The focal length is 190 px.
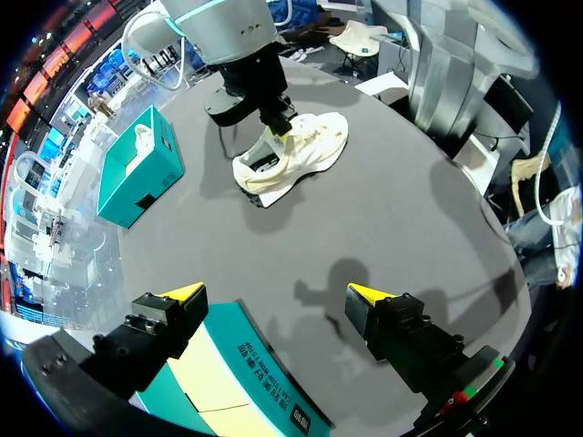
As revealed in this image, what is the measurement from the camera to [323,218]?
376 millimetres

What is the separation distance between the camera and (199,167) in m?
0.507

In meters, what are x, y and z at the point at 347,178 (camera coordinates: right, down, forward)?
(0.133, -0.084, 0.393)

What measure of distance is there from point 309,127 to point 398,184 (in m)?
0.226

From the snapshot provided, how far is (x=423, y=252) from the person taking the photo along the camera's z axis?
11.99 inches

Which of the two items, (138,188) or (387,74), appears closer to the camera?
(138,188)

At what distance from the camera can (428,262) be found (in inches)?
11.60

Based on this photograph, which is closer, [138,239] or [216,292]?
[216,292]

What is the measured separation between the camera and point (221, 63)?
15.9 cm

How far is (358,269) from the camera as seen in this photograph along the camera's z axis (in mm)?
328

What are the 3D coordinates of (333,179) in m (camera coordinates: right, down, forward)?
(0.104, -0.082, 0.400)

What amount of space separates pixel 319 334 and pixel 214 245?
287mm

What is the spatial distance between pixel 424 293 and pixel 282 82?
1.408ft

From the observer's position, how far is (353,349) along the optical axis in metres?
0.276

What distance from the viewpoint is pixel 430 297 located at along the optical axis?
271 mm

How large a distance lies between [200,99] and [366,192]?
77.0cm

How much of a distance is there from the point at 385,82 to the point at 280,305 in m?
1.190

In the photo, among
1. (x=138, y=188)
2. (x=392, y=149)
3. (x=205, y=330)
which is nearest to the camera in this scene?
(x=205, y=330)

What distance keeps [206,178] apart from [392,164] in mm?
468

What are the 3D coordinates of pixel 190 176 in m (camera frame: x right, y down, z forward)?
(-0.273, -0.121, 0.502)

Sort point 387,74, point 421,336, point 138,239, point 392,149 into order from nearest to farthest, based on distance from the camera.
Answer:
point 421,336 < point 392,149 < point 138,239 < point 387,74

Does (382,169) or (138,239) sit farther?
(138,239)

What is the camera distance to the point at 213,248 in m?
0.407
